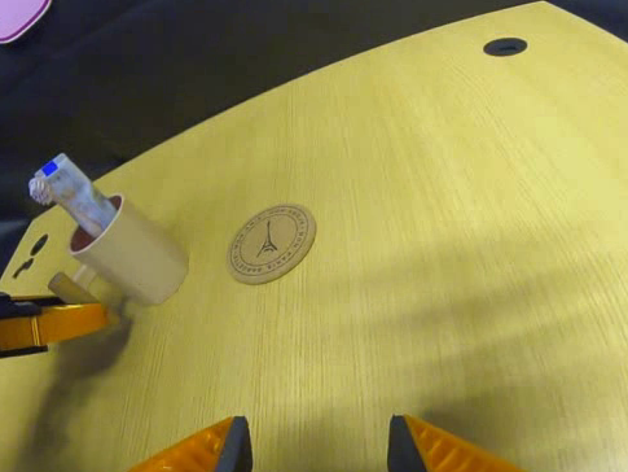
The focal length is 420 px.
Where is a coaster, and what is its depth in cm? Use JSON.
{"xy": [272, 243], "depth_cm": 35.2}
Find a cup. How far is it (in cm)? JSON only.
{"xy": [132, 254], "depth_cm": 33.9}
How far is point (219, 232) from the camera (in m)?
0.404
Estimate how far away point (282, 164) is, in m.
0.431
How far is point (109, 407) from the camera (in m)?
0.314
